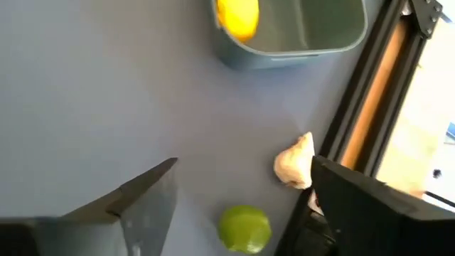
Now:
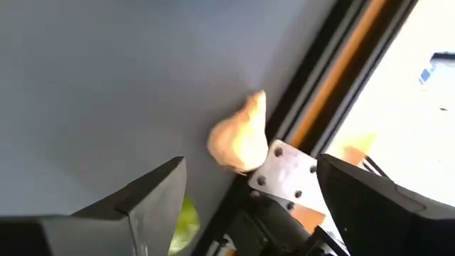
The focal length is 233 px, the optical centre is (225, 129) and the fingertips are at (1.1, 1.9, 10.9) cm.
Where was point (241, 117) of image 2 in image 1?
[296, 146]
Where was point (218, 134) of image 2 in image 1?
[280, 158]
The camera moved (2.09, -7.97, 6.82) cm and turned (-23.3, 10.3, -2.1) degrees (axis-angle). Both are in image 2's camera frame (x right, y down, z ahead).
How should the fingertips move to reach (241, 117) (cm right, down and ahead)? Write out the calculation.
Same point in image 1: (296, 146)
Lens distortion: small
Corrected for the turn = (296, 146) rotated by (23.3, -10.3, 2.1) degrees = (255, 51)
Disparity in y = 51 − 117 = -66 px
Pixels from centre = 51 − 129 = -78 px
Depth = (focal length × move down − pixels from centre × move ahead) ÷ disparity = (233 × (-7.97) − (-78) × 6.82) ÷ (-66) = (-1857.01 − (-531.96)) ÷ (-66) = -1325.05 ÷ (-66) = 20.1 cm
Right of the camera = (x − centre x) × depth ÷ focal length = (241 − 225) × 20.1 ÷ 233 = 1.4 cm
Down from the camera = (y − centre y) × depth ÷ focal length = (117 − 129) × 20.1 ÷ 233 = -1.0 cm
From the fingertips = (right, down, depth) − fingertips = (1.4, -1.0, 20.1) − (1.1, 1.9, 10.9) = (0.3, -2.9, 9.2) cm
Between the fingers? no
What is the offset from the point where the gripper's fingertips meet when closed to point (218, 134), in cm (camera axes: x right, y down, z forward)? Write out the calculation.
Same point in image 1: (280, 158)
Lens distortion: small
Corrected for the turn = (280, 158) rotated by (23.3, -10.3, 2.1) degrees = (238, 63)
Disparity in y = 63 − 134 = -71 px
Pixels from centre = 63 − 129 = -66 px
Depth = (focal length × move down − pixels from centre × move ahead) ÷ disparity = (233 × (-7.97) − (-66) × 6.82) ÷ (-71) = (-1857.01 − (-450.12)) ÷ (-71) = -1406.89 ÷ (-71) = 19.8 cm
Right of the camera = (x − centre x) × depth ÷ focal length = (218 − 225) × 19.8 ÷ 233 = -0.6 cm
Down from the camera = (y − centre y) × depth ÷ focal length = (134 − 129) × 19.8 ÷ 233 = 0.4 cm
From the fingertips = (right, down, depth) − fingertips = (-0.6, 0.4, 19.8) − (1.1, 1.9, 10.9) = (-1.7, -1.5, 8.9) cm
Between the fingers? no
